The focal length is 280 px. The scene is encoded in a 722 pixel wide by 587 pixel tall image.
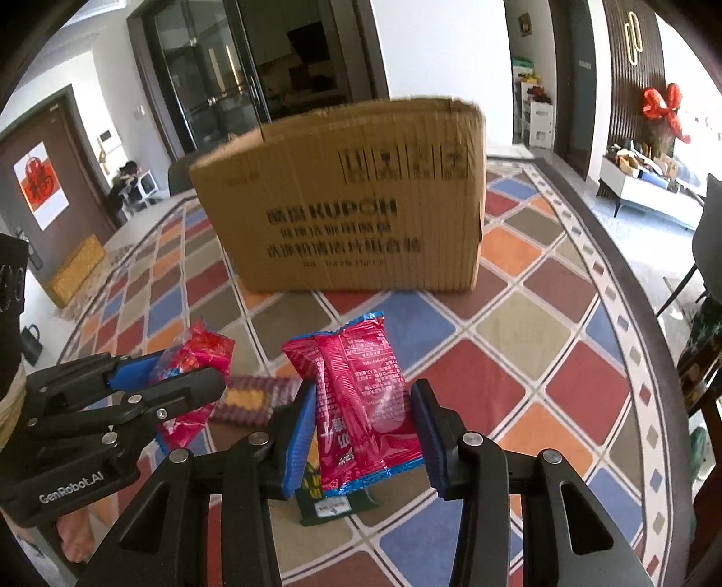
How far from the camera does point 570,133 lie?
2.008 m

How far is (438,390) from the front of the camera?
7.28 inches

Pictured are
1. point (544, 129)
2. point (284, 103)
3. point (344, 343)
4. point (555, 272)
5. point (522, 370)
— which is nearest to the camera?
point (344, 343)

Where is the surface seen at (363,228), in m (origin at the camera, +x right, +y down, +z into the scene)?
(-0.001, -0.061, 0.201)

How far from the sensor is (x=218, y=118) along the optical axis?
1297 mm

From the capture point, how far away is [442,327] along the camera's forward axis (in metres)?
0.219

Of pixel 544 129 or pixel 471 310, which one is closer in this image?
pixel 471 310

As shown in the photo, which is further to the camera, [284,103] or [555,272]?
[284,103]

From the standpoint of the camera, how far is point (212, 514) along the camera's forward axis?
0.462 ft

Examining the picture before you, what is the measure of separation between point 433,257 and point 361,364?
124 mm

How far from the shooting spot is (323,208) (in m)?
0.192

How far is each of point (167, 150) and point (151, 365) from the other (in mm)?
2132

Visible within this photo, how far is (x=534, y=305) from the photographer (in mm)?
214

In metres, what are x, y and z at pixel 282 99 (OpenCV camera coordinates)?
(-1.041, -2.659, 2.643)

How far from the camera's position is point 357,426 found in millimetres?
104

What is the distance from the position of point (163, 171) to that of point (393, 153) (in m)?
2.245

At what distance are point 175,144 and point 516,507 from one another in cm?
230.0

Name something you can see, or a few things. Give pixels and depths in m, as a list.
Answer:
- purple Costa packet (257, 400): 0.193 m
- magenta snack packet (361, 384): 0.113 m
- green packet (330, 501): 0.131 m
